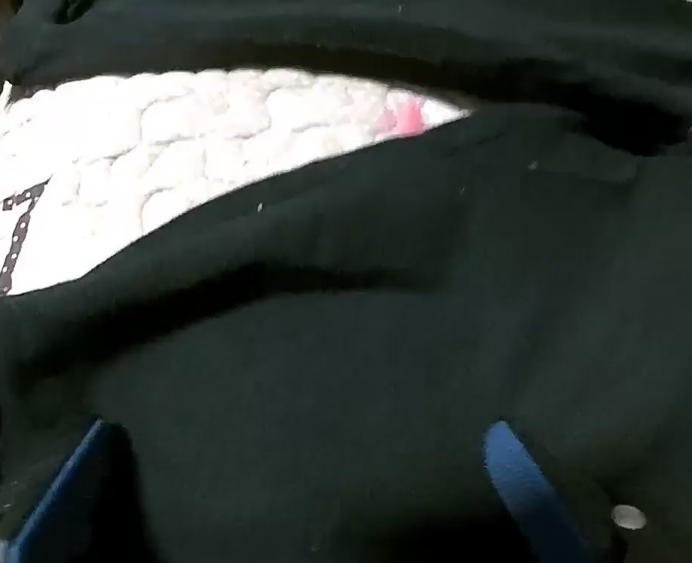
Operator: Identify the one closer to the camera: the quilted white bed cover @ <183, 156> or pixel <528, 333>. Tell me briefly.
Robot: Pixel <528, 333>.
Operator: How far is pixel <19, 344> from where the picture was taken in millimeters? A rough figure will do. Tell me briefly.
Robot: Somewhere near 97 millimetres.
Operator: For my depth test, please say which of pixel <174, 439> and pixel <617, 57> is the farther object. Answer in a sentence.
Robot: Pixel <617, 57> is deeper.
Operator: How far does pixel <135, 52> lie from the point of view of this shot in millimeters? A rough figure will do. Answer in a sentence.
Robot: I'd say 163 millimetres.
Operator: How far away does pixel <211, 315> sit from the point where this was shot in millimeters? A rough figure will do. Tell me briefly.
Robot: Maybe 117 millimetres.
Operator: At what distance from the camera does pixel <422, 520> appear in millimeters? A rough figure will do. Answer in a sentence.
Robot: It's about 95 millimetres away.
